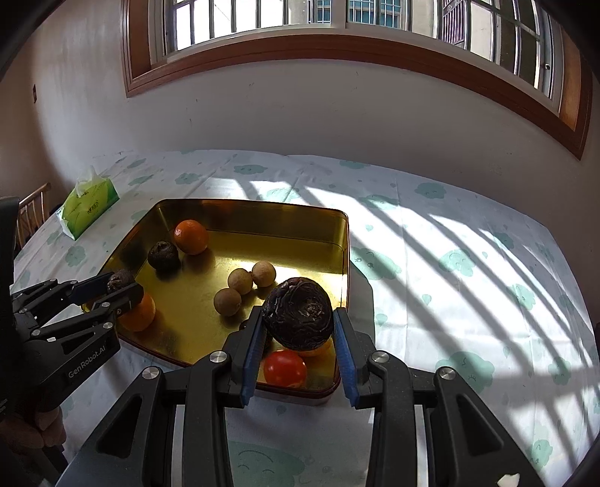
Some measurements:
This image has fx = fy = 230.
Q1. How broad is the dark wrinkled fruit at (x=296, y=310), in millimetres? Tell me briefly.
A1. The dark wrinkled fruit at (x=296, y=310) is roughly 34 millimetres across.

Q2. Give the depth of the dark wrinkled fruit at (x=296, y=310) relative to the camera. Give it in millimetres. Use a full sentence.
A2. From where the picture was taken, the dark wrinkled fruit at (x=296, y=310) is about 108 millimetres away.

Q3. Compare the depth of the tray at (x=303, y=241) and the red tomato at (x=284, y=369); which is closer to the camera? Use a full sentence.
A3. Of the red tomato at (x=284, y=369) and the tray at (x=303, y=241), the one nearer the lens is the red tomato.

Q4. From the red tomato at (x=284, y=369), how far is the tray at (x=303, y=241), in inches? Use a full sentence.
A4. The red tomato at (x=284, y=369) and the tray at (x=303, y=241) sit about 6.2 inches from each other.

